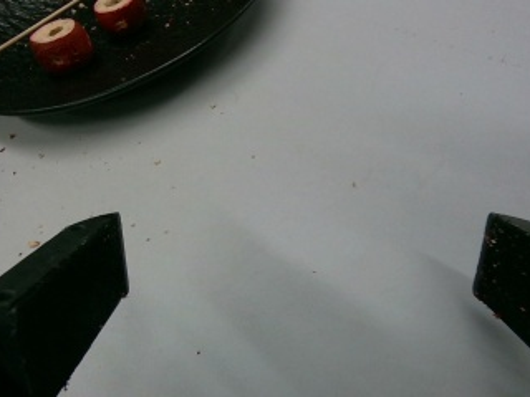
Wider than 20 millimetres? I mean the glossy red fruit at (60, 42).
Options: No | Yes
Yes
What's the length of the vector from the glossy red fruit at (60, 42) to the black plate at (7, 86)?
Options: 43 millimetres | 439 millimetres | 93 millimetres | 202 millimetres
43 millimetres
